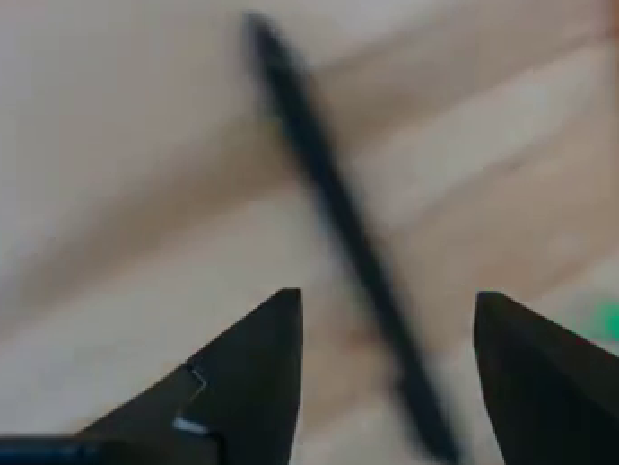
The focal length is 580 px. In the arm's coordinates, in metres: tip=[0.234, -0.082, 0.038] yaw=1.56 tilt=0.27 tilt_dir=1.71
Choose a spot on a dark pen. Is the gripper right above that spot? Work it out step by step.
Dark pen: pixel (341, 236)
Where the gripper would land: (331, 241)
Error right in the image ≈ 0.002 m
Error up in the image ≈ 0.001 m
Image right, in the arm's axes = (cos(yaw), sin(yaw)) = (cos(1.56), sin(1.56)) = (0.011, 1.000)
Image up, in the arm's axes = (-sin(yaw), cos(yaw)) = (-1.000, 0.011)
Move = error right × image right + error up × image up = 0.002 × (0.011, 1.000) + 0.001 × (-1.000, 0.011) = (-0.001, 0.002) m
New position = tip + move = (0.234, -0.082) + (-0.001, 0.002) = (0.233, -0.080) m
Length of the move = √((-0.001)² + 0.002²) = 0.002 m
Lined up (within 0.02 m)? 0.002 < 0.02, so yes
